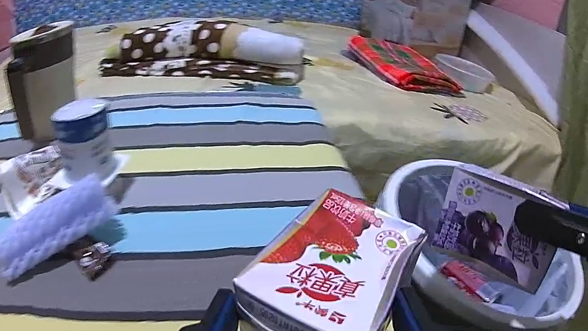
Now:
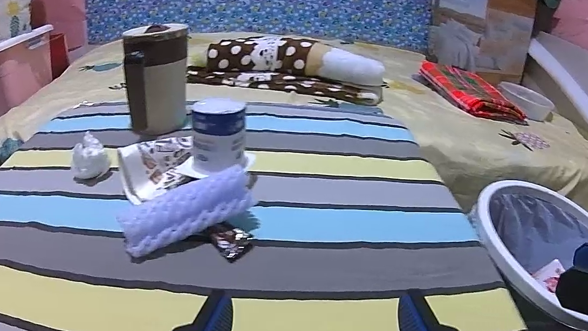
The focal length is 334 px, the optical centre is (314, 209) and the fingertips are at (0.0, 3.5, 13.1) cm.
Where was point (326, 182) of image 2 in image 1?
[206, 178]
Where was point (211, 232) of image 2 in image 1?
[73, 249]
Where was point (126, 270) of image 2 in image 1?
[3, 294]
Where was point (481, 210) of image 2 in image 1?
[388, 196]
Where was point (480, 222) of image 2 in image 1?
[386, 210]
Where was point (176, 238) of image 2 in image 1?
[40, 259]
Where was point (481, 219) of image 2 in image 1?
[387, 207]
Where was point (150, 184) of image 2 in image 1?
[29, 199]
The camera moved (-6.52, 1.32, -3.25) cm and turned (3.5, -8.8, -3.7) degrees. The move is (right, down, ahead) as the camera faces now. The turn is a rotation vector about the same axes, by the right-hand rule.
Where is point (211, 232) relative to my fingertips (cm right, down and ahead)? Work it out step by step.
In image 1: (73, 249)
Lens distortion: too large to triangulate
Depth by eye: about 25.3 cm
Right of the camera: about -8.1 cm
Down from the camera: about 1.9 cm
From the fingertips = (right, down, depth) - fingertips = (-8.1, 1.9, 25.3) - (0.0, 3.5, 13.1) = (-8.1, -1.6, 12.2) cm
Between the fingers? no
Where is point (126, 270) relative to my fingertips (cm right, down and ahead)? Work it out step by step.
In image 1: (3, 294)
Lens distortion: too large to triangulate
Depth by eye: about 21.8 cm
Right of the camera: about -14.1 cm
Down from the camera: about 4.6 cm
From the fingertips = (right, down, depth) - fingertips = (-14.1, 4.6, 21.8) - (0.0, 3.5, 13.1) = (-14.1, 1.1, 8.7) cm
Between the fingers? no
